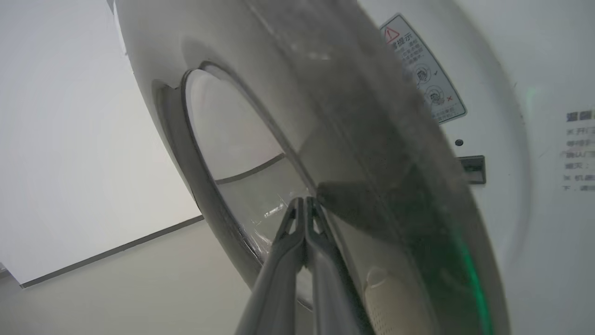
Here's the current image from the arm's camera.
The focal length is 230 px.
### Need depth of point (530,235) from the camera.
about 12.7 cm

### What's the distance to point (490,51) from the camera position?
about 10.2 cm

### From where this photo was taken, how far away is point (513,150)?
about 11.7 cm

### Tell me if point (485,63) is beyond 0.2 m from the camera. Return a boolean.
false

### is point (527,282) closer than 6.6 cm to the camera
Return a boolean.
false

